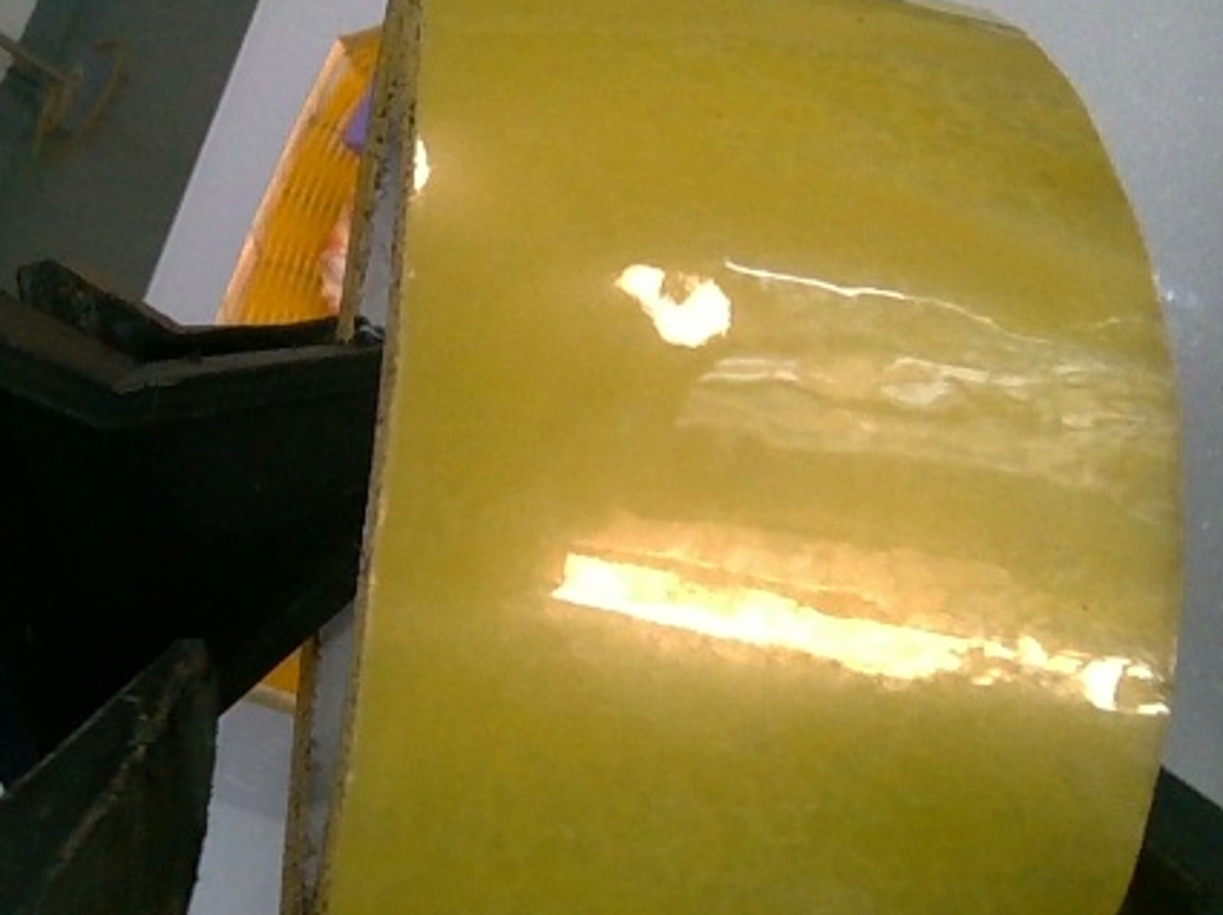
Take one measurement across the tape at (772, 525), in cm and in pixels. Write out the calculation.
Physical size ~ 4.9 cm
Edges: (371, 499), (1178, 602)
Size in pixels = sqrt((1178 - 371)**2 + (602 - 499)**2) = 814 px
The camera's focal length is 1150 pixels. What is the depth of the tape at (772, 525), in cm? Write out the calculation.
Distance from the camera = focal length * physical size / size in pixels = 1150 * 4.9 / 814 = 6.9 cm
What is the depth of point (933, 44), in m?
0.081
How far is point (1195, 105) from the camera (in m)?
0.402
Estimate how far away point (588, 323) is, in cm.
6.7
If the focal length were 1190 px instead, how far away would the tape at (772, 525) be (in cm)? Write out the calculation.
Distance from the camera = focal length * physical size / size in pixels = 1190 * 4.9 / 814 = 7.2 cm
